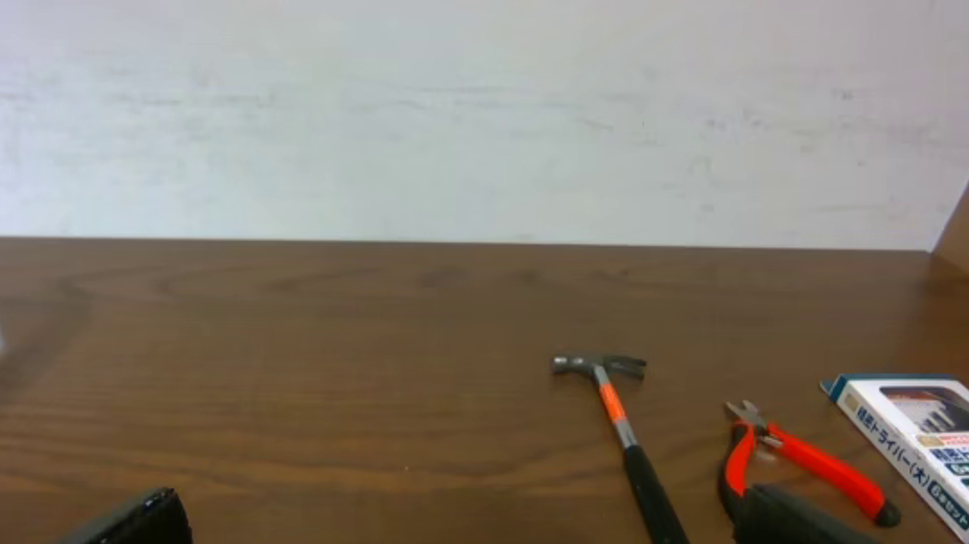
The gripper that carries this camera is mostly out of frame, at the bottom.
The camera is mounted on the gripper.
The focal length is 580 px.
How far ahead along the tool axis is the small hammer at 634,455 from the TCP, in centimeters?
20.4 cm
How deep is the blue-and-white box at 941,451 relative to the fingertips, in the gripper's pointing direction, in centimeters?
19.9 cm
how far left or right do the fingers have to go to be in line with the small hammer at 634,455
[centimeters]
10.6 cm right
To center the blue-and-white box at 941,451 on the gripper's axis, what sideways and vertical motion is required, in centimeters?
27.9 cm right; 13.3 cm down
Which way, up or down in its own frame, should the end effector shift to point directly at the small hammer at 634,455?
down
